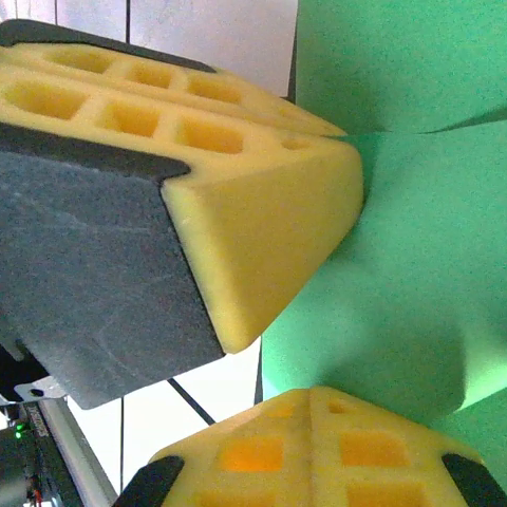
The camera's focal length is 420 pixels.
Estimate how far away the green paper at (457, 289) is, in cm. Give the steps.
Physical size ≈ 4.6 cm
Opposite edges: (438, 133), (471, 403)
Size in the image = √((471 − 438)² + (403 − 133)²) = 272 px
Depth = focal length × physical size / size in the image = 420 × 4.6 / 272 = 7.1 cm
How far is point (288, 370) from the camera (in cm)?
10.6
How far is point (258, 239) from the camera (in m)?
0.06
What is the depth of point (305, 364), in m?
0.10
